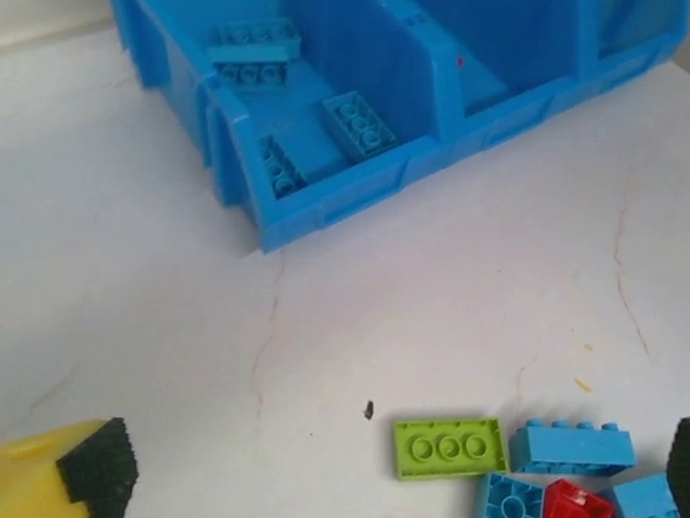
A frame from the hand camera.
distance from camera to the tray at (359, 188): 371 mm
distance from camera to the spot at (301, 312): 373 mm
distance from camera to the blue brick at (571, 446): 311 mm
distance from camera to the green brick at (449, 446): 326 mm
